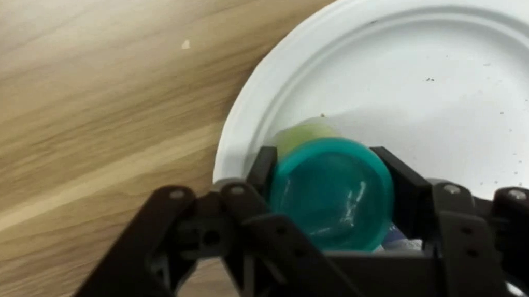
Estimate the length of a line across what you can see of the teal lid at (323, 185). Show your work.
True size ~ 4.9 cm
Edge pixels: (272, 181), (393, 192)
Size in the image = sqrt((393 - 272)**2 + (192 - 181)**2) = 121 px
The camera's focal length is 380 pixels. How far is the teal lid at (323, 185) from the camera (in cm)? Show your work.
Distance from the camera = focal length * true size / size in the image = 380 * 4.9 / 121 = 15.4 cm
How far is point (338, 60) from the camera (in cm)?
19.2
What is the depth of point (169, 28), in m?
0.192
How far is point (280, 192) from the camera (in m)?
0.155
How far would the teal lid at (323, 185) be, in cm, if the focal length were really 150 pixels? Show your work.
Distance from the camera = focal length * true size / size in the image = 150 * 4.9 / 121 = 6.1 cm
